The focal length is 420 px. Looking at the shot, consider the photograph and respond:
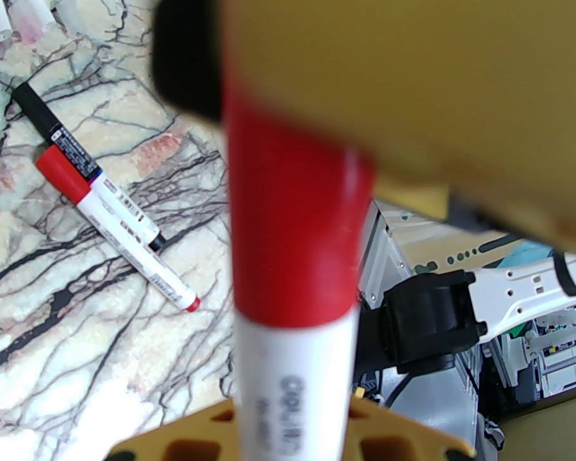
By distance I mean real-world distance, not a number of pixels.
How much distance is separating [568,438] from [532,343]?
7.143 ft

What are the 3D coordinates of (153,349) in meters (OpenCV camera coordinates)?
(-0.086, 0.077, 0.253)

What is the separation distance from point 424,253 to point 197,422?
0.671 m

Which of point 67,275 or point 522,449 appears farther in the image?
point 522,449

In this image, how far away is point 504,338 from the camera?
1.138 m

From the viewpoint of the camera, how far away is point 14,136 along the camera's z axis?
212mm

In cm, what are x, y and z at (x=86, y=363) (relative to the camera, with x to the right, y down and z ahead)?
(-11.4, 7.8, 21.0)

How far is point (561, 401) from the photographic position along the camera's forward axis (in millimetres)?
2596

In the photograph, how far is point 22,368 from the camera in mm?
176

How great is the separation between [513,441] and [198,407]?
3312 mm

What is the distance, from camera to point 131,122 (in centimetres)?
30.2

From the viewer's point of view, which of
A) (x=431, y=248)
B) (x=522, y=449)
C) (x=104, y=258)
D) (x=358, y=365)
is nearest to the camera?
(x=104, y=258)

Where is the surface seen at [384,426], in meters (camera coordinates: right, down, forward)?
(0.018, 0.038, 0.073)

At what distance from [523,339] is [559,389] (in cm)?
262.8

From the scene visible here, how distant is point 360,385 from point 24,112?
0.413 metres

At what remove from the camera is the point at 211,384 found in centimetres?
28.0

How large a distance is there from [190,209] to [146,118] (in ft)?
0.268

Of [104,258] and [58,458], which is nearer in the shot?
[58,458]

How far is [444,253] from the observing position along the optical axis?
689mm

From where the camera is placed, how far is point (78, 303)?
0.219m

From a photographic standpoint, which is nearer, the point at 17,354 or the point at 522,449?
the point at 17,354

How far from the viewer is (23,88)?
0.211 m

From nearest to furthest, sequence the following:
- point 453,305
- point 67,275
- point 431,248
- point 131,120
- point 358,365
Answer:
point 67,275
point 131,120
point 453,305
point 358,365
point 431,248
